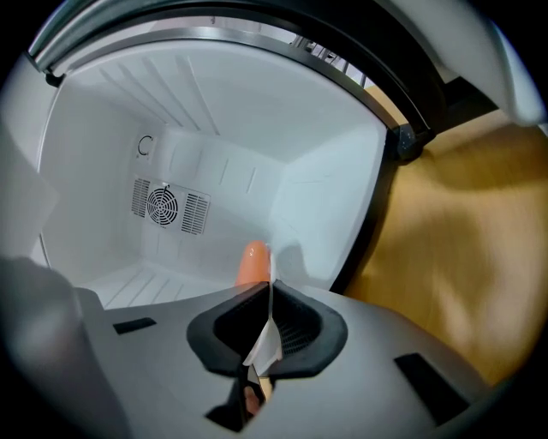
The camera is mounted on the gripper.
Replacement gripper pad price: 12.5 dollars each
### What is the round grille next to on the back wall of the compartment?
Slotted vents on either side

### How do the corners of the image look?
The corners are dark, with the scene shown through a rounded wide-angle view.

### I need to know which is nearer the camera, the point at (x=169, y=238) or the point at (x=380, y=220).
the point at (x=380, y=220)

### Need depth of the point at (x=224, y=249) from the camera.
~11.3 inches

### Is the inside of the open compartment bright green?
No, it's white.

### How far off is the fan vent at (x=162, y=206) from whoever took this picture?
~9.2 inches

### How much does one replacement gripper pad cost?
12.5 dollars

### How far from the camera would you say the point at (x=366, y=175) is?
~3.3 inches

